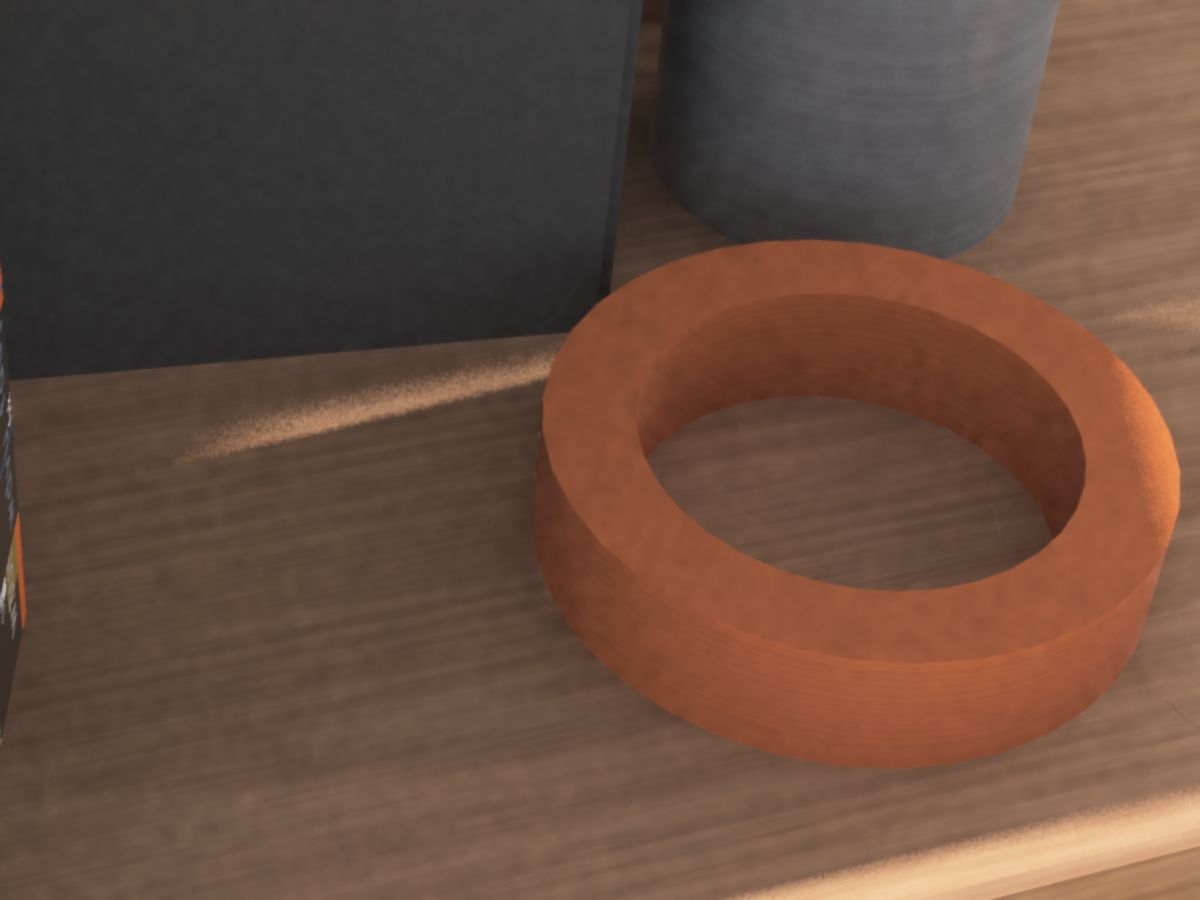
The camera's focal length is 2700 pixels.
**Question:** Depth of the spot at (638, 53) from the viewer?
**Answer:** 0.580 meters

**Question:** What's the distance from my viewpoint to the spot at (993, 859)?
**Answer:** 0.417 meters

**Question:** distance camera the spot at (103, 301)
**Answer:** 0.475 meters

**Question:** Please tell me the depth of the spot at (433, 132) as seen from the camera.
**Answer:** 0.468 meters

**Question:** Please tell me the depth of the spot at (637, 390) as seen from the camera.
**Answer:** 0.457 meters

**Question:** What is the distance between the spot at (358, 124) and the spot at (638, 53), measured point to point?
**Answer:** 0.130 meters

